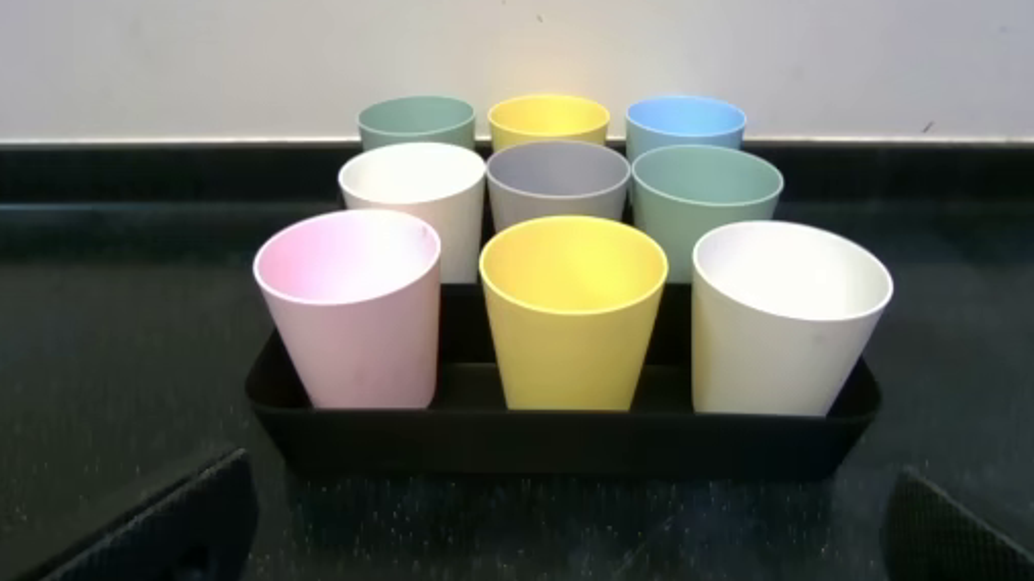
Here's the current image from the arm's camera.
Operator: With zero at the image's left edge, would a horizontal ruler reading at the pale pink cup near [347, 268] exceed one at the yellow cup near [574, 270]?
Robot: no
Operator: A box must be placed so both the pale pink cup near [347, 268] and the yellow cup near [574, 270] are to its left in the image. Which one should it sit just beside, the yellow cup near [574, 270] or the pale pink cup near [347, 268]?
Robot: the yellow cup
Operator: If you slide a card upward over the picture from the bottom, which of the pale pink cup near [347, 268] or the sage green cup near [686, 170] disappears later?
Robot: the sage green cup
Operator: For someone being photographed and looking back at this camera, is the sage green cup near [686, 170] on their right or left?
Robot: left
